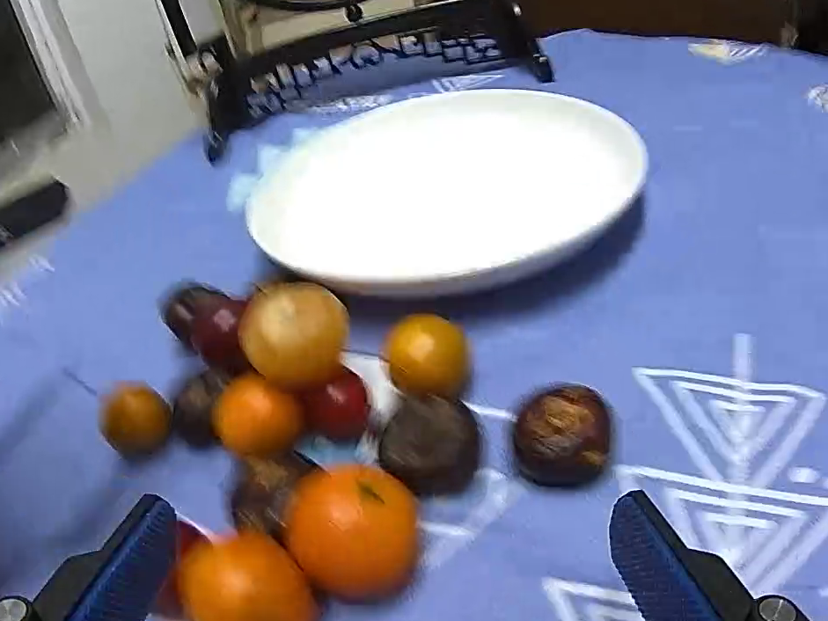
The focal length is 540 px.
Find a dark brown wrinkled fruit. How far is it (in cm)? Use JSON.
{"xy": [566, 423], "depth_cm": 18.8}
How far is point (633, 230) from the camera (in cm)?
29.3
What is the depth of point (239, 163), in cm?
52.7
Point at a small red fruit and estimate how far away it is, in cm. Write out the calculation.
Pixel: (336, 407)
Edge pixels: (313, 428), (366, 391)
Span in pixels = sqrt((366 - 313)^2 + (428 - 391)^2) = 65 px
Actual span ≈ 2.8 cm
Distance from the camera = focal length * actual span / span in pixels = 540 * 2.8 / 65 = 23.3 cm
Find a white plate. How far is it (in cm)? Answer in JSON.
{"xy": [453, 193], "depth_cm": 35.5}
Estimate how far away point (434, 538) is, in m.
0.190
